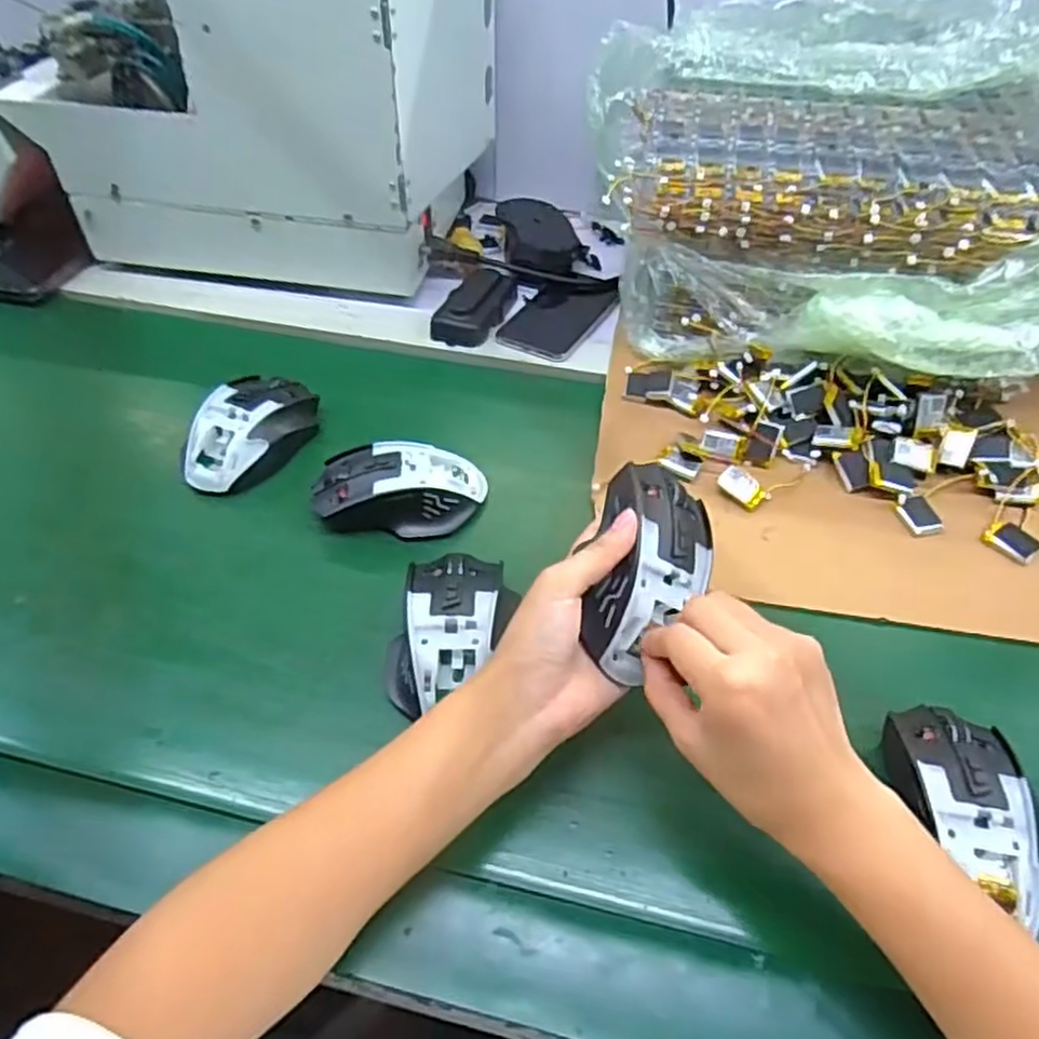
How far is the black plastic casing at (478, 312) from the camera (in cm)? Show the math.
Opposite edges: (503, 273), (447, 345)
Real size ≈ 8.3 cm
Apparent size = sqrt((503 - 447)^2 + (345 - 273)^2) = 91 px
Focal length ≈ 730 px
Depth = focal length * real size / apparent size = 730 * 8.3 / 91 = 66.6 cm
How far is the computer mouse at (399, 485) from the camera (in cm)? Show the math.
Opposite edges: (317, 480), (486, 500)
Real size ≈ 11.7 cm
Apparent size = sqrt((486 - 317)^2 + (500 - 480)^2) = 170 px
Depth = focal length * real size / apparent size = 730 * 11.7 / 170 = 50.2 cm
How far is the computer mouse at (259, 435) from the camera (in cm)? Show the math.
Opposite edges: (190, 488), (299, 382)
Real size ≈ 11.2 cm
Apparent size = sqrt((299 - 190)^2 + (488 - 382)^2) = 152 px
Depth = focal length * real size / apparent size = 730 * 11.2 / 152 = 53.8 cm
